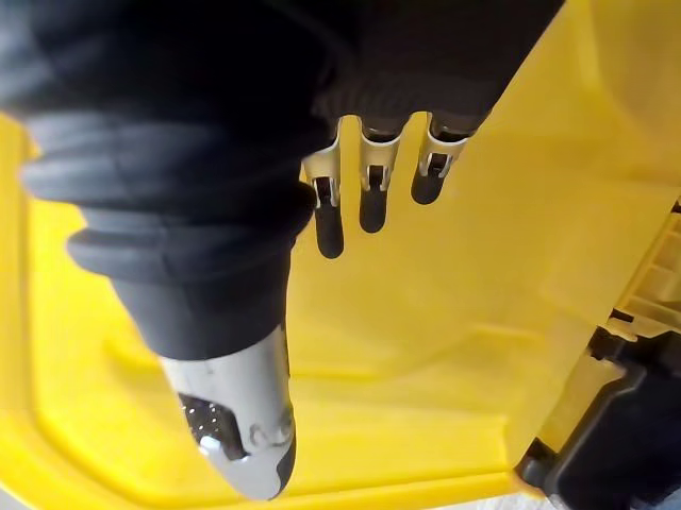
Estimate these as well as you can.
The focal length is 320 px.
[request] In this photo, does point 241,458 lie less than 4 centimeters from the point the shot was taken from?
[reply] no
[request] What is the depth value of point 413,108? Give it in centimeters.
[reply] 7.0 centimeters
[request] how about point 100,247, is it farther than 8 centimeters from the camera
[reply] no
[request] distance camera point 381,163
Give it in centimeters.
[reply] 13.5 centimeters
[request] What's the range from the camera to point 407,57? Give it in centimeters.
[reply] 5.5 centimeters
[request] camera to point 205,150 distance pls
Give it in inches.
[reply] 1.7 inches
